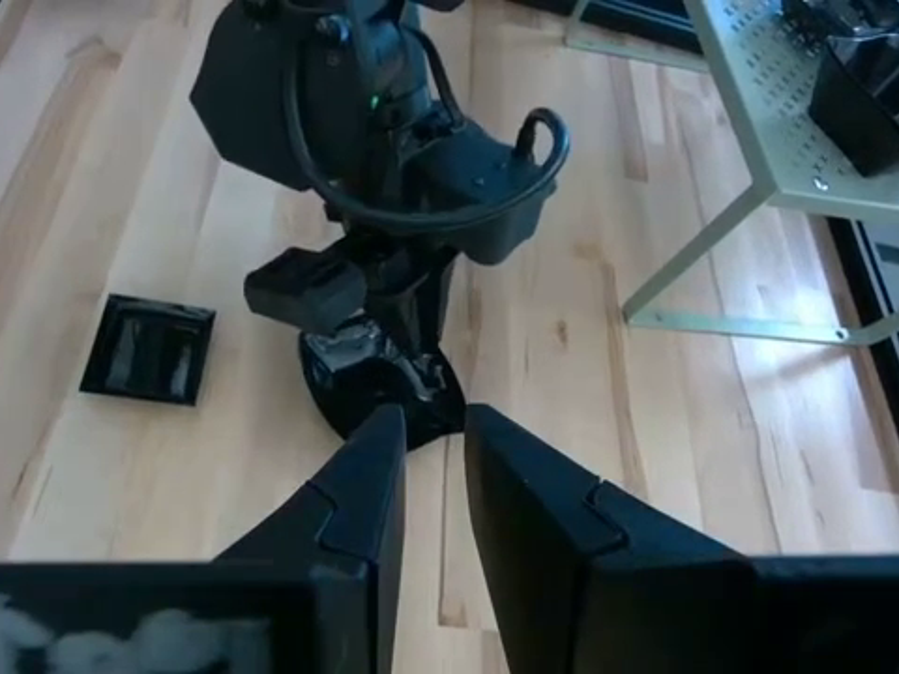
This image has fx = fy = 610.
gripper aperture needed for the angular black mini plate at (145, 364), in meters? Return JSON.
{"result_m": 0.06}
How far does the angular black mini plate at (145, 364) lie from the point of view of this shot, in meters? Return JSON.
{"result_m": 0.35}
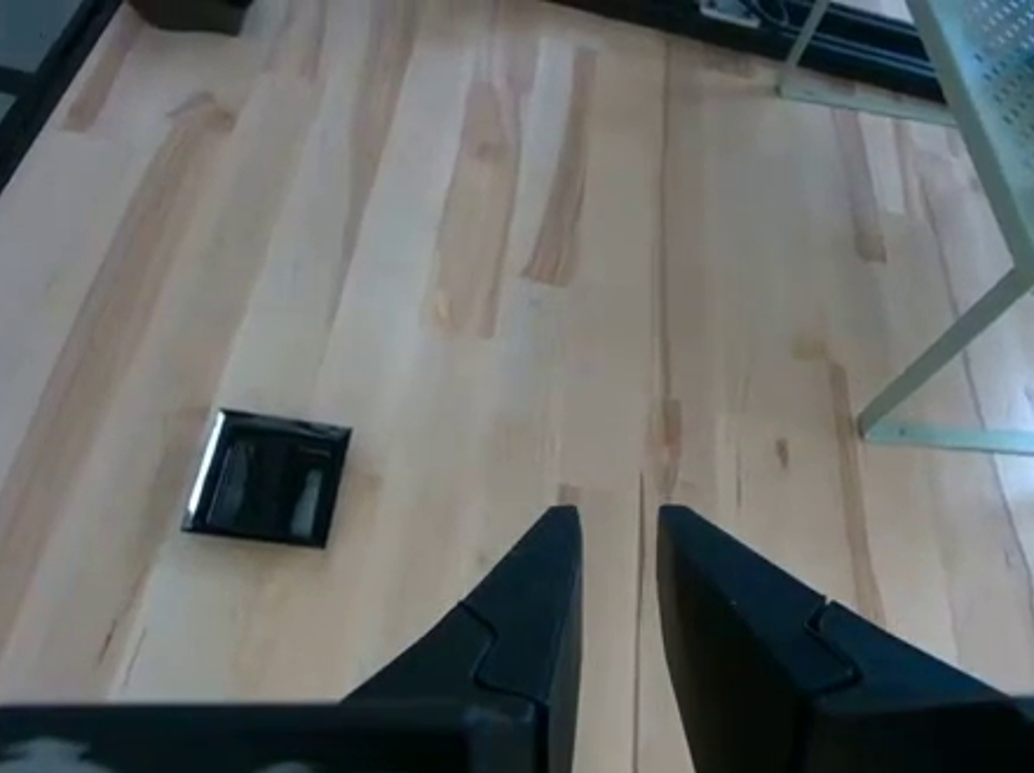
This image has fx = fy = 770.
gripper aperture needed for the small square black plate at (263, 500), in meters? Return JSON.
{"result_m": 0.06}
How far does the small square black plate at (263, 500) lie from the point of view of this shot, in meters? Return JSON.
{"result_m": 0.35}
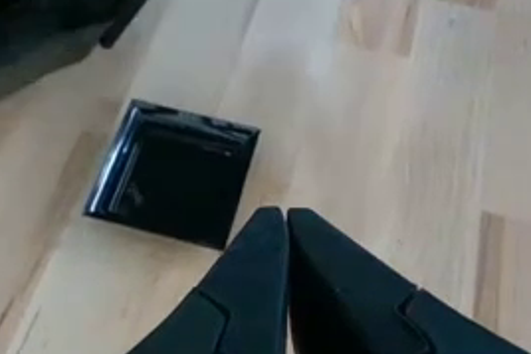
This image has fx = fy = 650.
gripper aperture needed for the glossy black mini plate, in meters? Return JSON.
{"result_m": 0.06}
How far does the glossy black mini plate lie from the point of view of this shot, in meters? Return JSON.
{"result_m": 0.28}
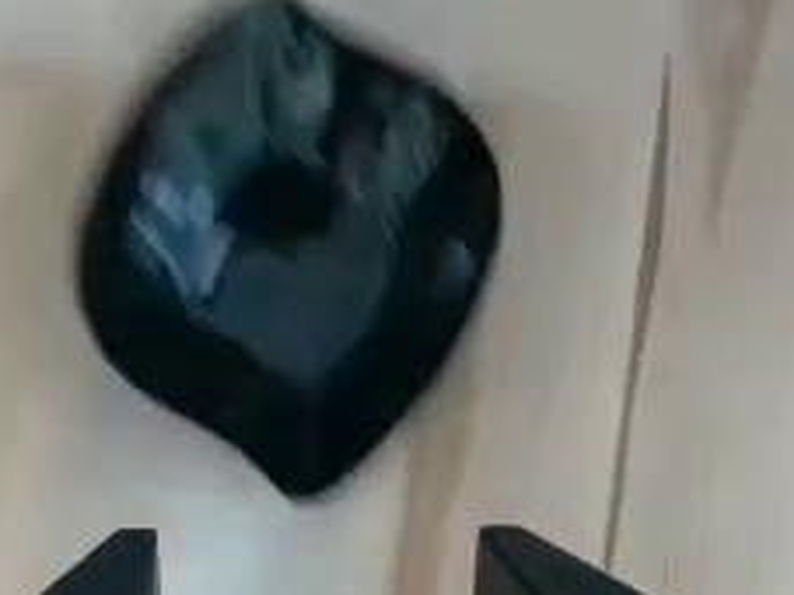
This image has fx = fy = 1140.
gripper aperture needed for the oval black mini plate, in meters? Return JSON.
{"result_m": 0.08}
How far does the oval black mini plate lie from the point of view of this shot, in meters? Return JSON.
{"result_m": 0.22}
